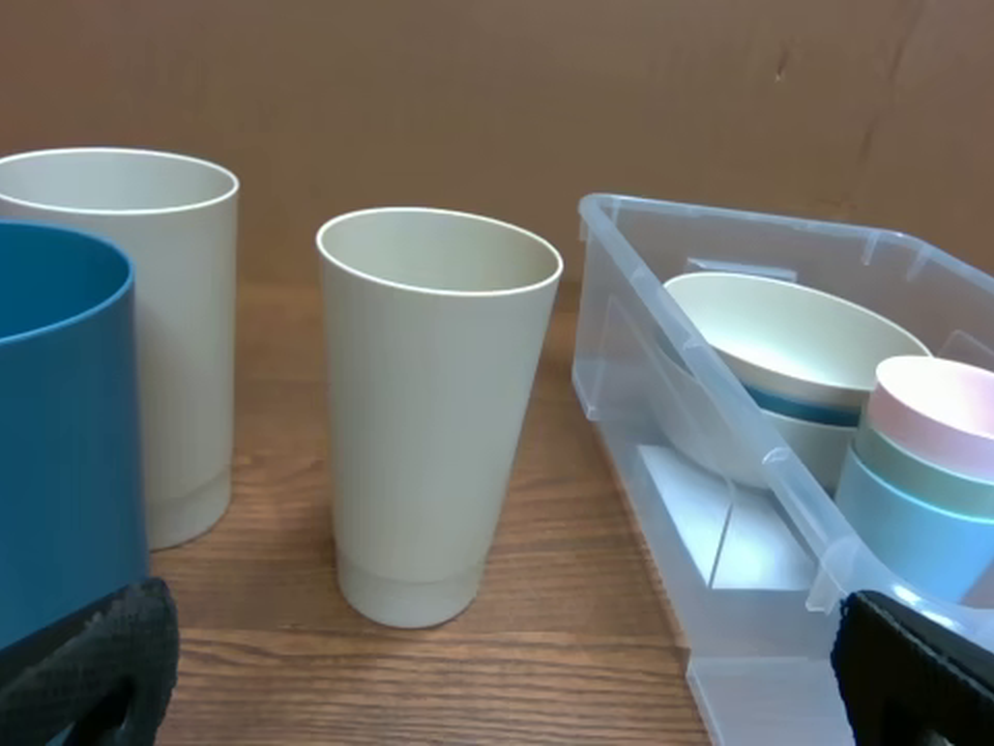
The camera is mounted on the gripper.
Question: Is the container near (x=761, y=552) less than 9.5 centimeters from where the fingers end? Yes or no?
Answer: No.

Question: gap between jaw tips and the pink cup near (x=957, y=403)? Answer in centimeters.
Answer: Approximately 30.2 centimeters.

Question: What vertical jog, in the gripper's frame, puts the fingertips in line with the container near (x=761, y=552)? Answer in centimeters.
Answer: The gripper should go 9.0 centimeters down.

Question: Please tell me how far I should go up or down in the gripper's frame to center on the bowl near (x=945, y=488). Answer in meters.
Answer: The gripper's vertical error to the bowl near (x=945, y=488), expressed in its own frame, is 0.092 meters down.

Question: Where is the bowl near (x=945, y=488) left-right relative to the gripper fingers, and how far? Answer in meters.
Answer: It comes to 0.180 meters to the right.

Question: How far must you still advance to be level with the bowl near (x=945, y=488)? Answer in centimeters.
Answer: Close to 15.8 centimeters.

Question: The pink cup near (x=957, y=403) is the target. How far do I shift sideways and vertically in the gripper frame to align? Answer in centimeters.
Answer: It's 20.8 centimeters to the right and 7.7 centimeters down.

